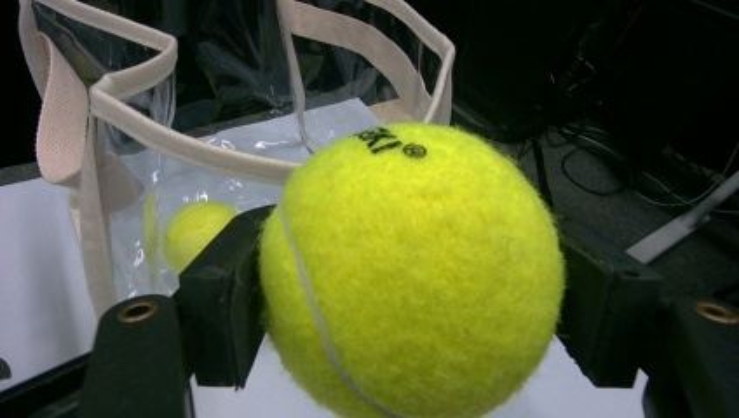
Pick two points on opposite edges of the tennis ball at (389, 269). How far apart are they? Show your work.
Real size ≈ 5.8 cm
Opposite edges: (260, 269), (563, 269)
Size in pixels = 563 − 260 = 303 px
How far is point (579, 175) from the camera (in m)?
1.54
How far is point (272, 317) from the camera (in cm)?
7.4
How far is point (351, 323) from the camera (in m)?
0.06
